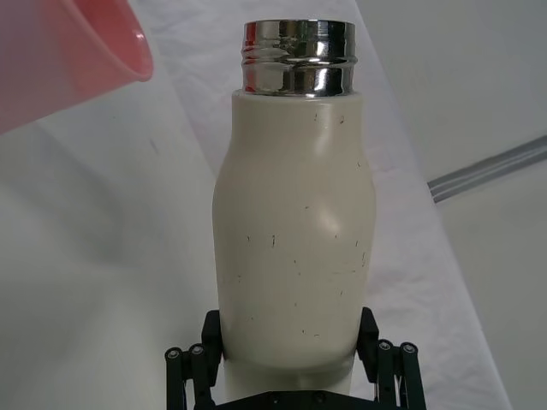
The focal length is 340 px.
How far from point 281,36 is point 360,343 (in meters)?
0.129

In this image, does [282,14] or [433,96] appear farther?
[433,96]

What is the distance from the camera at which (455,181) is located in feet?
2.374

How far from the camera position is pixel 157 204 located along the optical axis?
304 mm

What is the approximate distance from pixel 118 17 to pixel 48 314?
0.481 ft

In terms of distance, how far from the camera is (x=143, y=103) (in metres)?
0.369

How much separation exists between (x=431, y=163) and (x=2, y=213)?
0.731 m

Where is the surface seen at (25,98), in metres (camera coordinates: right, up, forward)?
(-0.100, 0.043, 0.136)

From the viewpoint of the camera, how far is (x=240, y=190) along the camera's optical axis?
0.114 metres

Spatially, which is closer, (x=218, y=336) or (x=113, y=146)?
(x=218, y=336)

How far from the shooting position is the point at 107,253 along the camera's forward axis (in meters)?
0.212

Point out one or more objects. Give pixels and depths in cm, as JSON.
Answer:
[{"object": "thermos", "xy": [295, 248], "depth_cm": 11.4}]

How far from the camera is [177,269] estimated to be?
29.2 cm

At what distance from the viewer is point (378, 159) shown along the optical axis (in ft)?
1.799

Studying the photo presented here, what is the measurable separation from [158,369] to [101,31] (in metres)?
0.197

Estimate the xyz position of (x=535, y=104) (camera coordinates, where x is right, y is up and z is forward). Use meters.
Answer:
(0.524, 0.201, 0.668)

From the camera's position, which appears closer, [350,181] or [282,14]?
[350,181]

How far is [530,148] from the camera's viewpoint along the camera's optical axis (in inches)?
27.43
